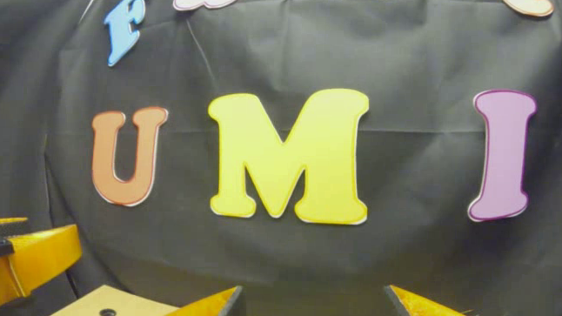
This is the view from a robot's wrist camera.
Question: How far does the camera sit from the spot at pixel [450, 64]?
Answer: 19.3 inches or so.

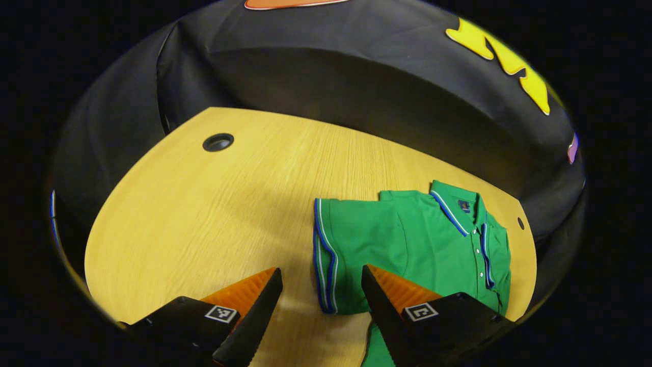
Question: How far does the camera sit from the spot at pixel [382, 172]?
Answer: 10.5 inches or so.

